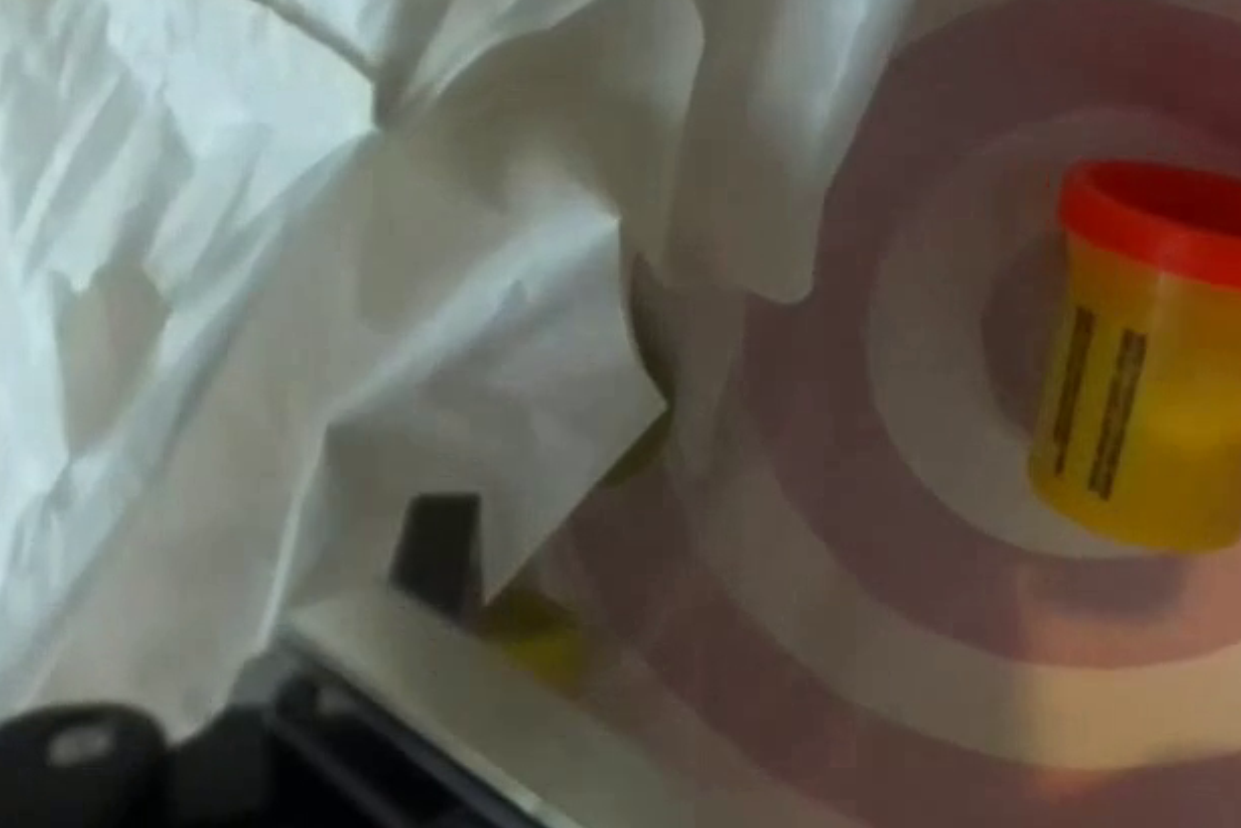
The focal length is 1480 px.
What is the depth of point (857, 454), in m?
0.281
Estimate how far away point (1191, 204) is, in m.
0.244
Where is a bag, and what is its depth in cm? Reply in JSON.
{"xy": [216, 454], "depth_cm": 15.3}
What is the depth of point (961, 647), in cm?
28.8
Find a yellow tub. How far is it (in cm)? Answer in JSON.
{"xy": [1153, 401], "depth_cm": 23.4}
